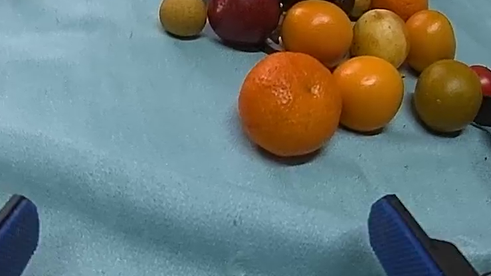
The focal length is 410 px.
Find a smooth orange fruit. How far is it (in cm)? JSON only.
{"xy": [288, 95], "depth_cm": 15.6}
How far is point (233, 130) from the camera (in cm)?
17.8
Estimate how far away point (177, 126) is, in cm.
17.5
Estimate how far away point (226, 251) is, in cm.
12.6
